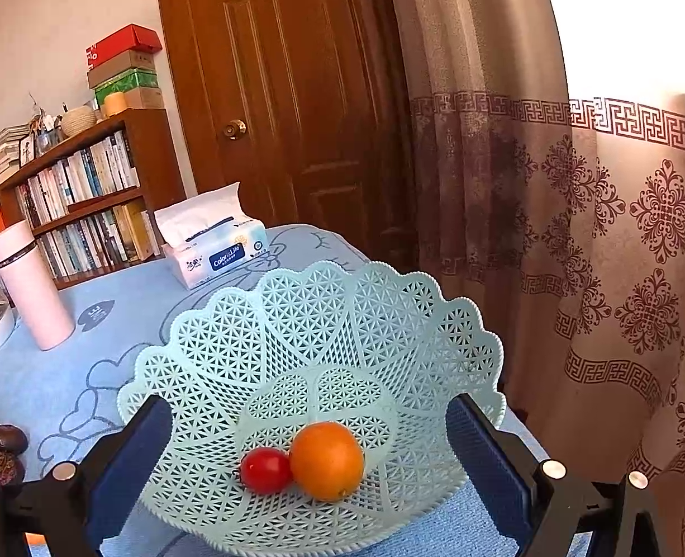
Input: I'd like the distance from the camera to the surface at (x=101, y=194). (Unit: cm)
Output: 100.1 centimeters.
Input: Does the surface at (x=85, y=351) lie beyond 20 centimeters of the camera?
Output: Yes.
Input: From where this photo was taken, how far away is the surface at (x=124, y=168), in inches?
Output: 38.1 inches.
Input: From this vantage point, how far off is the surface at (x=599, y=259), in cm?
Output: 40.6 centimeters.
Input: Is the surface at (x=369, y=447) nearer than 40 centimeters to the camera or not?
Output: Yes.
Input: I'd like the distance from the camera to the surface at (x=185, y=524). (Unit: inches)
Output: 3.9 inches.
